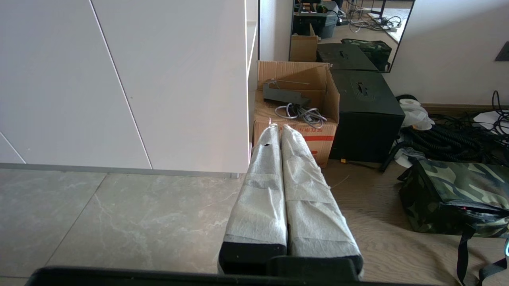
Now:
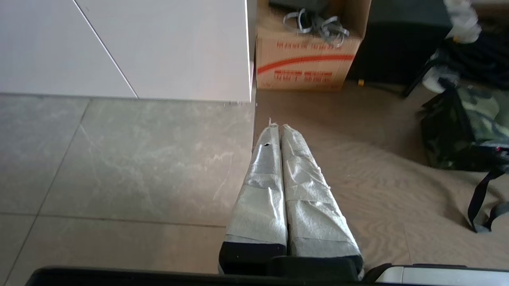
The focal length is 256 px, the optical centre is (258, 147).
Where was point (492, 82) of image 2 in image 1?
[452, 160]
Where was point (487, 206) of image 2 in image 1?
[474, 268]
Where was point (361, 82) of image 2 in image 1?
[343, 160]
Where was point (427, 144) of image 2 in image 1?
[407, 210]
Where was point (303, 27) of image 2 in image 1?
[290, 115]
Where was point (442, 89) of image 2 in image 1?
[411, 165]
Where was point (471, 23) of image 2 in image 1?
[422, 115]
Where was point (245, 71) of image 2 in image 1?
[245, 146]
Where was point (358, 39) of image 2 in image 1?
[335, 124]
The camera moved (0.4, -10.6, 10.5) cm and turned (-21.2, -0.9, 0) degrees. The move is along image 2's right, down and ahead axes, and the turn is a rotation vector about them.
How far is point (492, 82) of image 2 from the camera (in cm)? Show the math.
In image 1: (452, 160)
Lens distortion: small
With the camera's turn undone = (452, 160) rotated by (21.2, 0.9, 0) degrees = (469, 62)
Parallax in x = 469 - 492 = -23 px
Pixels from centre = 469 - 258 = 211 px
Depth = (focal length * move right - pixels from centre * move ahead) / parallax = (256 * 0.4 - 211 * 10.5) / (-23) = (102.4 - 2215.5) / (-23) = -2113.1 / (-23) = 91.9 cm
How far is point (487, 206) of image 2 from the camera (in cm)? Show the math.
In image 1: (474, 268)
Lens distortion: small
With the camera's turn undone = (474, 268) rotated by (21.2, 0.9, 0) degrees = (460, 166)
Parallax in y = 166 - 206 = -40 px
Pixels from centre = 166 - 147 = 19 px
Depth = (focal length * move down - pixels from centre * move ahead) / parallax = (256 * (-10.6) - 19 * 10.5) / (-40) = (-2713.6 - 199.5) / (-40) = -2913.1 / (-40) = 72.8 cm
